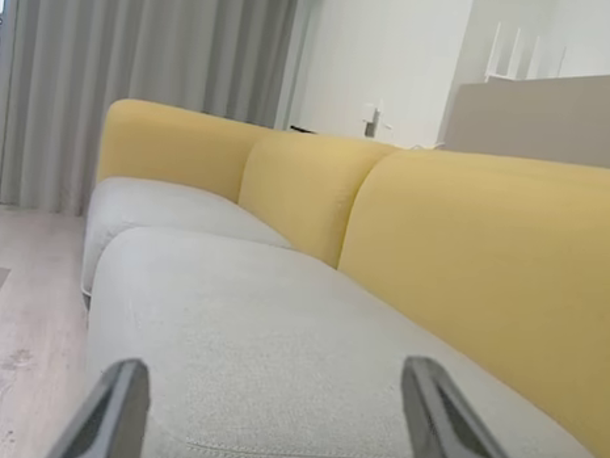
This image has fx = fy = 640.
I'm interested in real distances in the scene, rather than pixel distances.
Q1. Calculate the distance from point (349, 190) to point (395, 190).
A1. approx 0.26 m

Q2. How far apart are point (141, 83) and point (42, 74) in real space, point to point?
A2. Roughly 0.50 m.

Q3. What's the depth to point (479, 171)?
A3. Depth: 1.26 m.

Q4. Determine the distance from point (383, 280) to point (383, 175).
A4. Somewhere around 0.29 m.

